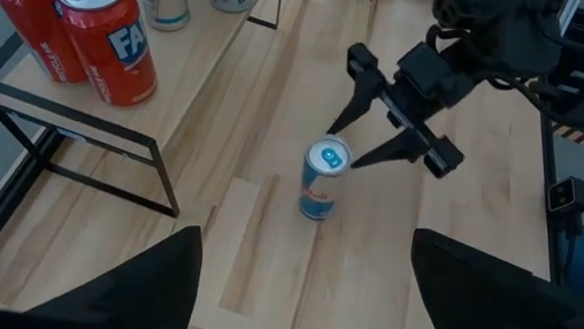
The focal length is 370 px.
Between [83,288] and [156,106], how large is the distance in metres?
0.36

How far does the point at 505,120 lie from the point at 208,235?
541mm

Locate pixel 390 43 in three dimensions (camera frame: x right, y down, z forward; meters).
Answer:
(0.185, -0.229, 0.719)

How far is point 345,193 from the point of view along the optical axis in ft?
1.79

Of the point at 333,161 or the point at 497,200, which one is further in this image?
the point at 497,200

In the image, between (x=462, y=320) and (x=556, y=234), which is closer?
(x=462, y=320)

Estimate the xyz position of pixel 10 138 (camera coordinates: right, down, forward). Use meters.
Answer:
(-1.096, -0.101, 1.417)

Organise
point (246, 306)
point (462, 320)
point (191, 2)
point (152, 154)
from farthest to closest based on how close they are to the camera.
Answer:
1. point (191, 2)
2. point (246, 306)
3. point (152, 154)
4. point (462, 320)

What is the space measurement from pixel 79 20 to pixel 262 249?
0.32 m

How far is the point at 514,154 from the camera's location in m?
0.62

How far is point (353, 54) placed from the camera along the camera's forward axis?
0.44m

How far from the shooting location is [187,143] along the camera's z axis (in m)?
0.55

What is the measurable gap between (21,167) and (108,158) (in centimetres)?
10.7

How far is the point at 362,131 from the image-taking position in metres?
0.61

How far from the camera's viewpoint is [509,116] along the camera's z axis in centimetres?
66.6

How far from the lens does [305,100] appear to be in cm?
62.2

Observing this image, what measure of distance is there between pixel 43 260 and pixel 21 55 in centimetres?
158.2

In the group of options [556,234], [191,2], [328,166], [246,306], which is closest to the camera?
[328,166]

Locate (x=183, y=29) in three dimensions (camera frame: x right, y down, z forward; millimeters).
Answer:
(-134, -166, 462)

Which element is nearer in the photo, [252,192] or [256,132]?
[252,192]

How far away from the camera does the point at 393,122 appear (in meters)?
0.46

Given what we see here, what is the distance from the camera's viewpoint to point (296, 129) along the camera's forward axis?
59.2 centimetres

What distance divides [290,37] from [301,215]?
0.35 m
